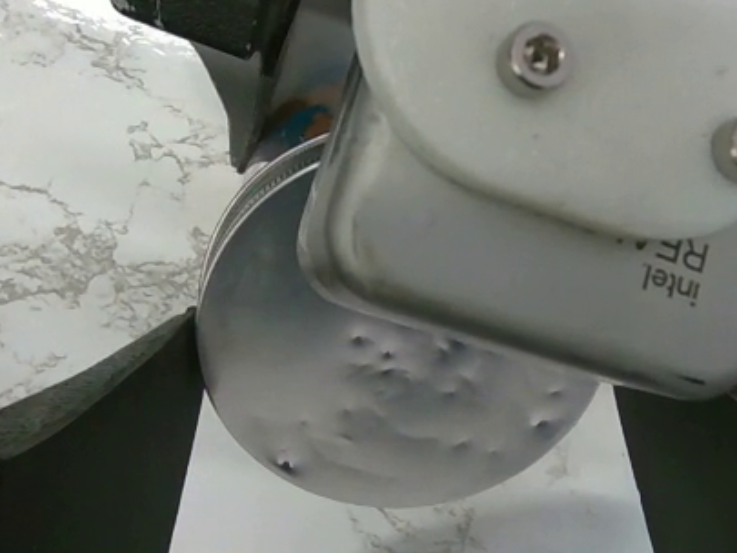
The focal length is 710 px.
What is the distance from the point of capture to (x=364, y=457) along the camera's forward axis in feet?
0.500

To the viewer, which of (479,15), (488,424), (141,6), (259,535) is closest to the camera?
(479,15)

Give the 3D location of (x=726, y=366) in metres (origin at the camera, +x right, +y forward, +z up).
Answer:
(0.032, 0.061, -0.008)

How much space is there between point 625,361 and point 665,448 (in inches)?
2.66

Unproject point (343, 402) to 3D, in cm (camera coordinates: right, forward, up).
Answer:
(-0.5, 14.7, -2.6)

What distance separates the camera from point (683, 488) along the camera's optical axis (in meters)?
0.110

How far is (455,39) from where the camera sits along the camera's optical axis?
0.172 ft

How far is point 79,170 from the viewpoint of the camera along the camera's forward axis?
0.226m

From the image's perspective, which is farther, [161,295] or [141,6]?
[161,295]

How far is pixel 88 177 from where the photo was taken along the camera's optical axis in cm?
22.7

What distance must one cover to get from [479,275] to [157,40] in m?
0.182

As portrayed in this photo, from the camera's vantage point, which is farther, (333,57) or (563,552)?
(563,552)

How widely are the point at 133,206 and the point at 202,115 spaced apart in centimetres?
3.8

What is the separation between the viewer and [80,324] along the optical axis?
24.9cm

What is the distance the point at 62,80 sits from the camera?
8.41 inches

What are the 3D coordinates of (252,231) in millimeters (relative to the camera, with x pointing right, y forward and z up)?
(-21, 131, 8)

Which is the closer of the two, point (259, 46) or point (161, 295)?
point (259, 46)

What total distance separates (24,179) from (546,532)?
24.1 centimetres

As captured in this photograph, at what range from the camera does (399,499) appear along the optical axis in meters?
0.157

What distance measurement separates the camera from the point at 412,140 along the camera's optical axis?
5.4cm

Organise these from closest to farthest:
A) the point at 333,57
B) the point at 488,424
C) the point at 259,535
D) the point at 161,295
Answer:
the point at 488,424 → the point at 333,57 → the point at 161,295 → the point at 259,535

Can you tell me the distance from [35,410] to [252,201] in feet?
0.168

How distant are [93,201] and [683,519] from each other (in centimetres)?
19.2
